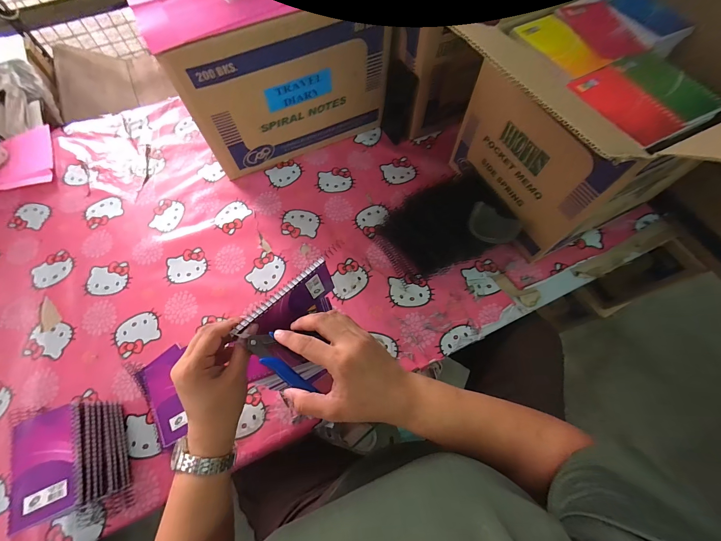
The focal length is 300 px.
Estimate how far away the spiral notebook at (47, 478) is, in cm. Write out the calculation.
Opposite edges: (72, 405), (9, 534)
Actual size ≈ 19.4 cm
Apparent size = √((72 - 9)² + (534 - 405)²) = 144 px
Depth = focal length × actual size / apparent size = 300 × 19.4 / 144 = 40.4 cm
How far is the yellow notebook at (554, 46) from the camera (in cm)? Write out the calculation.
Opposite edges: (530, 21), (595, 70)
Actual size ≈ 12.1 cm
Apparent size = √((595 - 530)² + (70 - 21)²) = 81 px
Depth = focal length × actual size / apparent size = 300 × 12.1 / 81 = 44.8 cm
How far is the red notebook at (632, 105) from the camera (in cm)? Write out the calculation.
Opposite edges: (588, 75), (666, 137)
Actual size ≈ 13.3 cm
Apparent size = √((666 - 588)² + (137 - 75)²) = 100 px
Depth = focal length × actual size / apparent size = 300 × 13.3 / 100 = 39.9 cm
